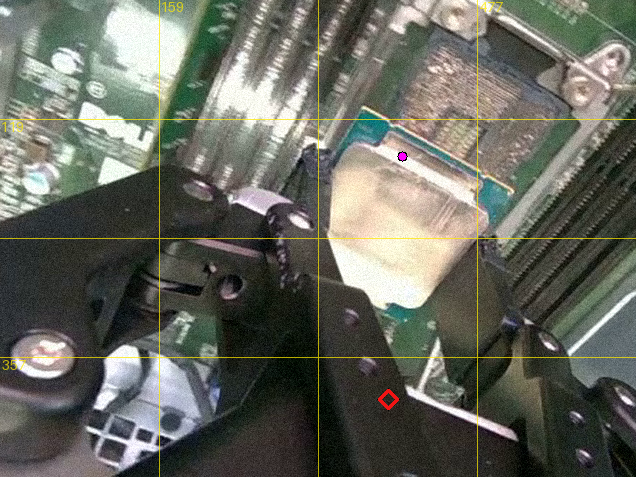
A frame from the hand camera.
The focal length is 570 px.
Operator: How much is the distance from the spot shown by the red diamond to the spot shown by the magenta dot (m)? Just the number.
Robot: 0.077
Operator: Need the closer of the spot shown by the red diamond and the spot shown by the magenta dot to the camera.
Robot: spot shown by the red diamond
